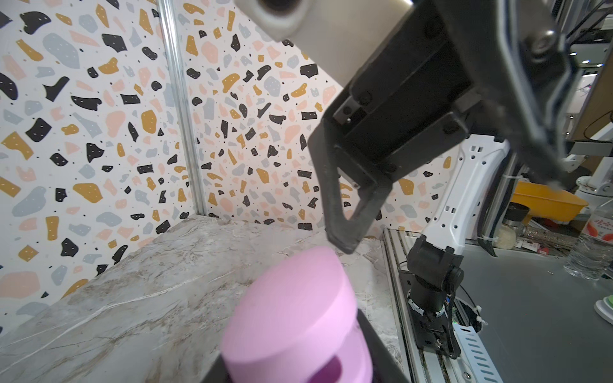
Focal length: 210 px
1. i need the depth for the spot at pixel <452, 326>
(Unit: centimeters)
Approx. 39.5 cm
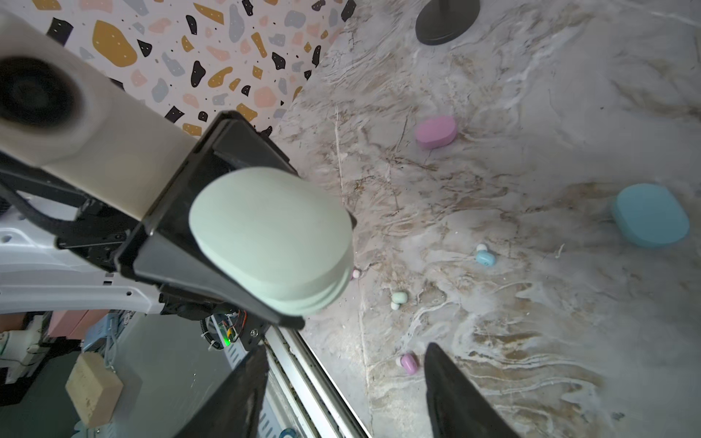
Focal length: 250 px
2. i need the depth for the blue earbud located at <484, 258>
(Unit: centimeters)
Approx. 30.3 cm
